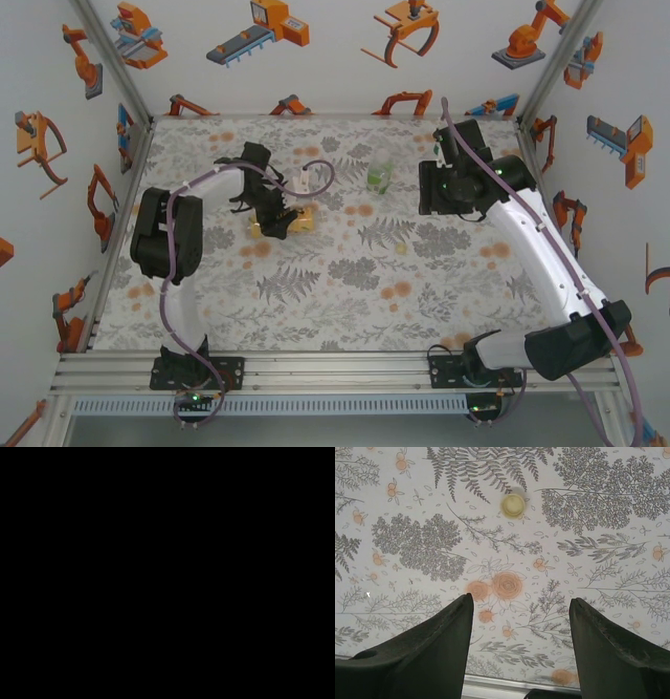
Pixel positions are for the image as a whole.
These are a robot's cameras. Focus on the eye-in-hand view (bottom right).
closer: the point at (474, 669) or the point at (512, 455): The point at (512, 455)
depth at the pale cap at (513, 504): 350 mm
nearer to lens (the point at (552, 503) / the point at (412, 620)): The point at (552, 503)
